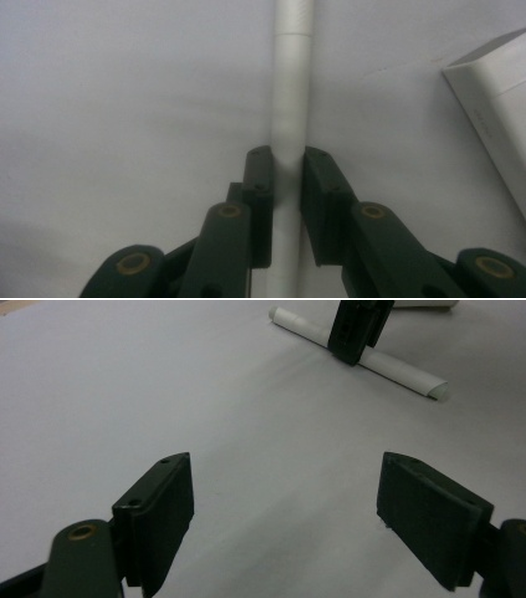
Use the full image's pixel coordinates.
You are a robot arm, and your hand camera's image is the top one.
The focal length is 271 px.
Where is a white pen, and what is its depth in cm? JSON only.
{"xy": [292, 75], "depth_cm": 8.0}
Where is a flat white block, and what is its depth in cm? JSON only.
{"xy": [490, 112], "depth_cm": 7.8}
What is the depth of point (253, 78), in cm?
10.6
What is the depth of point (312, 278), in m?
0.121
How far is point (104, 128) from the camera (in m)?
0.122
